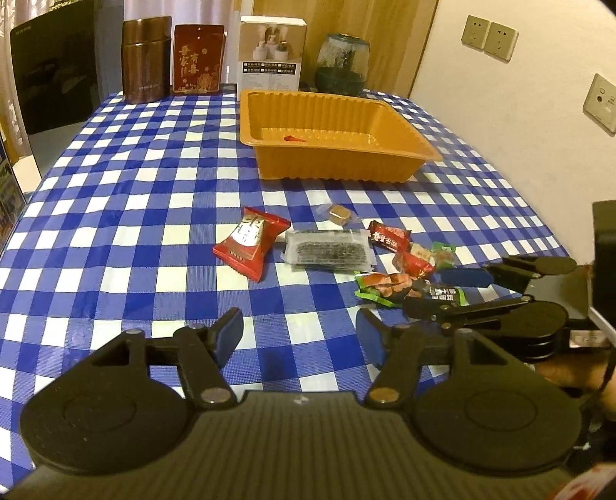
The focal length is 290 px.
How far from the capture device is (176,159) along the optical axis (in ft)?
1.213

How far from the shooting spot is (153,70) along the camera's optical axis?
0.469 metres

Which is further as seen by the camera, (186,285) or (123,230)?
(123,230)

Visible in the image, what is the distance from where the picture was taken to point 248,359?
202 millimetres

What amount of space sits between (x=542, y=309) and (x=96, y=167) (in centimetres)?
51.7

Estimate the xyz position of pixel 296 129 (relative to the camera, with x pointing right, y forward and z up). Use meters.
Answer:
(-0.007, 0.486, 0.202)

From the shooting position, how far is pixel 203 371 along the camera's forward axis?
7.2cm

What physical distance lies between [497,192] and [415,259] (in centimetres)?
36.2

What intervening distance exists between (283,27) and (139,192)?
0.427 m

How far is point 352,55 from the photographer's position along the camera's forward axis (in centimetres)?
54.4

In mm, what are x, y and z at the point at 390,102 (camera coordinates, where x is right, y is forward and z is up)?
(252, 712, 397)

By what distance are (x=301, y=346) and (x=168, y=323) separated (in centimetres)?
11.0

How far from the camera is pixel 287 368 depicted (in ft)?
0.665

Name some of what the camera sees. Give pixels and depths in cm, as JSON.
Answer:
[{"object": "orange-brown ribbed tray", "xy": [347, 162], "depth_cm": 35.6}, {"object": "blue-and-white checked cloth", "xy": [153, 200], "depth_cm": 30.5}]

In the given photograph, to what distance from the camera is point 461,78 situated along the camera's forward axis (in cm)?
57.7

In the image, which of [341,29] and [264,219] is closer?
[264,219]

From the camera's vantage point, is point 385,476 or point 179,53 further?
point 179,53

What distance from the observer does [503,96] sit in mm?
471
